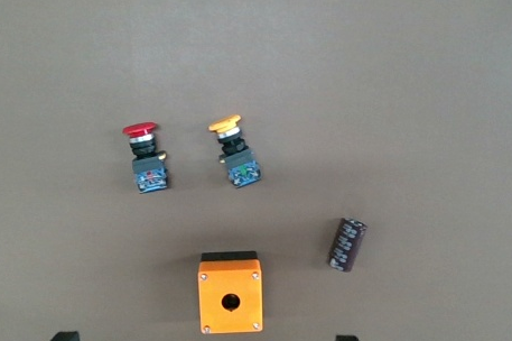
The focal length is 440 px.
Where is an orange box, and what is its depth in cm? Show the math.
Pixel: (229, 275)
Edge pixels: (228, 253), (231, 332)
Apparent size = √((231 − 228)² + (332 − 253)²) = 79 px
True size ≈ 9.4 cm
Depth = focal length × true size ÷ apparent size = 440 × 9.4 ÷ 79 = 52.4 cm
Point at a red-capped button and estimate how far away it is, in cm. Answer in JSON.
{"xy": [141, 129], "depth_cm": 48.9}
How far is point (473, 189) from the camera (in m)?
0.55
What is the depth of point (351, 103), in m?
0.52
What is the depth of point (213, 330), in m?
0.51
